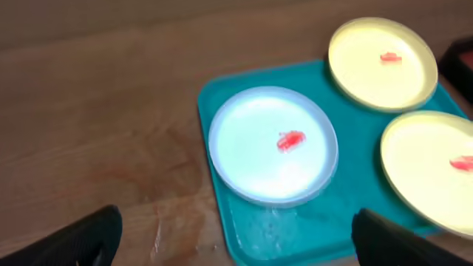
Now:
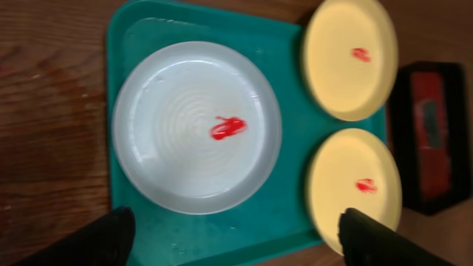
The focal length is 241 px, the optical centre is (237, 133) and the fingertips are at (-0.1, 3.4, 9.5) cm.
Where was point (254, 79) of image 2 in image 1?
[298, 100]
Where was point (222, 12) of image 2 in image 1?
[262, 70]
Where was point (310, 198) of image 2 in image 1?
[395, 187]
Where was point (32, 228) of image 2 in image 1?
[172, 229]
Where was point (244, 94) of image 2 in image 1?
[294, 114]
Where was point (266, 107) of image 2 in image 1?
[315, 117]
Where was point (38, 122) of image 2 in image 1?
[168, 163]
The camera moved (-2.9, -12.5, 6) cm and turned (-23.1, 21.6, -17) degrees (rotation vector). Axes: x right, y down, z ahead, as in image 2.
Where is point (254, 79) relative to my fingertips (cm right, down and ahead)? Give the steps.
Same point in image 1: (298, 100)
Lens distortion: small
Without the rotation = (298, 100) rotated by (23.1, -21.6, 17) degrees = (231, 1)
Parallax in y = 1 - 79 = -78 px
Pixels from centre = 1 - 133 = -132 px
Depth = (focal length * move down - pixels from centre * move ahead) / parallax = (241 * (-12.5) - (-132) * 6) / (-78) = (-3012.5 - (-792)) / (-78) = -2220.5 / (-78) = 28.5 cm
Right of the camera = (x - centre x) * depth / focal length = (254 - 237) * 28.5 / 241 = 2.0 cm
Down from the camera = (y - centre y) * depth / focal length = (79 - 133) * 28.5 / 241 = -6.4 cm
Offset = (right, down, depth) - fingertips = (2.0, -6.4, 28.5) - (-0.1, 3.4, 9.5) = (2.1, -9.8, 19.0) cm
Between the fingers? no
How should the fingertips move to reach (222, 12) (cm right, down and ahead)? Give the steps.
Same point in image 1: (262, 70)
Lens distortion: small
Without the rotation = (262, 70) rotated by (23.1, -21.6, 17) degrees = (204, -57)
Parallax in y = -57 - 12 = -69 px
Pixels from centre = -57 - 133 = -190 px
Depth = (focal length * move down - pixels from centre * move ahead) / parallax = (241 * (-12.5) - (-190) * 6) / (-69) = (-3012.5 - (-1140)) / (-69) = -1872.5 / (-69) = 27.1 cm
Right of the camera = (x - centre x) * depth / focal length = (222 - 237) * 27.1 / 241 = -1.7 cm
Down from the camera = (y - centre y) * depth / focal length = (12 - 133) * 27.1 / 241 = -13.6 cm
Offset = (right, down, depth) - fingertips = (-1.7, -13.6, 27.1) - (-0.1, 3.4, 9.5) = (-1.6, -17.0, 17.6) cm
Between the fingers? no
